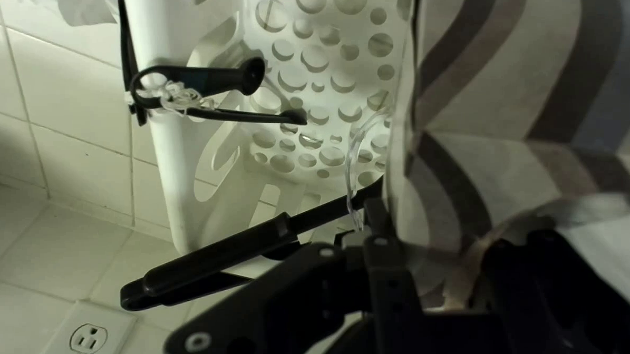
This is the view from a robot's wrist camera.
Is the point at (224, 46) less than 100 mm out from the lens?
Nope.
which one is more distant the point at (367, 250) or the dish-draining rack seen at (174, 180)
It would be the dish-draining rack seen at (174, 180).
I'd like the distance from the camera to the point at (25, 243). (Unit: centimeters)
Close to 47.9 cm.
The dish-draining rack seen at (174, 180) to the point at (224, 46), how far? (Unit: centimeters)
Somewhere around 10.7 cm.
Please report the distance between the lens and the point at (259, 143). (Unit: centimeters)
It's 38.5 cm away.
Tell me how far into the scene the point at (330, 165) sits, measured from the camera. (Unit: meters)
The point at (330, 165) sits about 0.391 m away.
